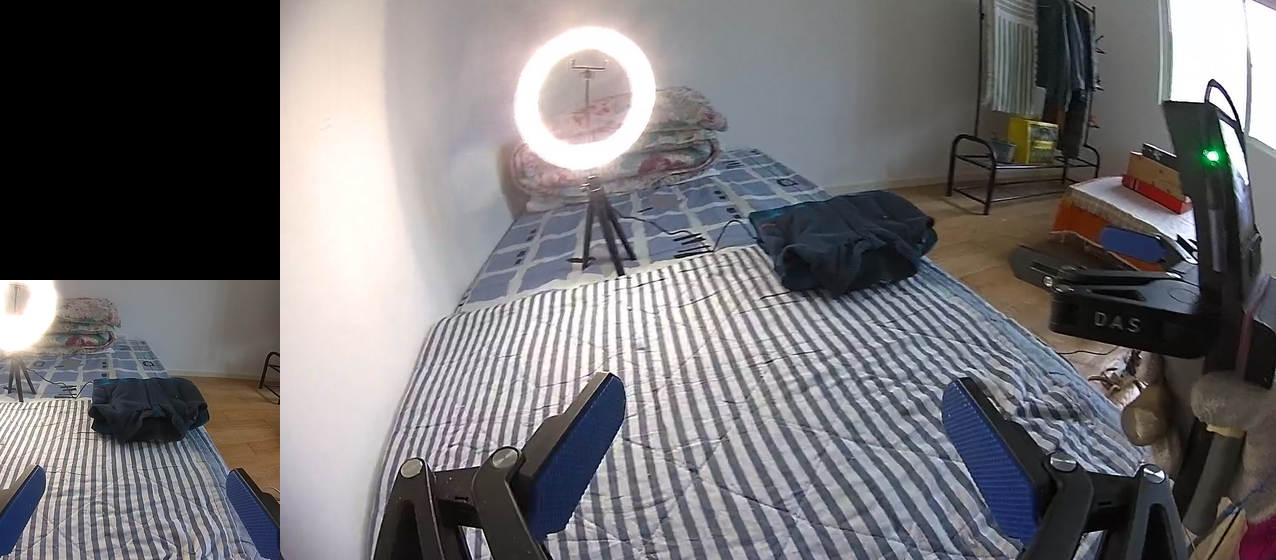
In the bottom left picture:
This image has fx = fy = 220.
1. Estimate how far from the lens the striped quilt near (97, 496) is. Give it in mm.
375 mm.
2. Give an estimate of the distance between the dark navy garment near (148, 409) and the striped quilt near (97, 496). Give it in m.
0.255 m.
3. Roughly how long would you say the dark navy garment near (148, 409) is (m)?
0.308 m.
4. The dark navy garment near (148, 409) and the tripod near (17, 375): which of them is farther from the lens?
The tripod.
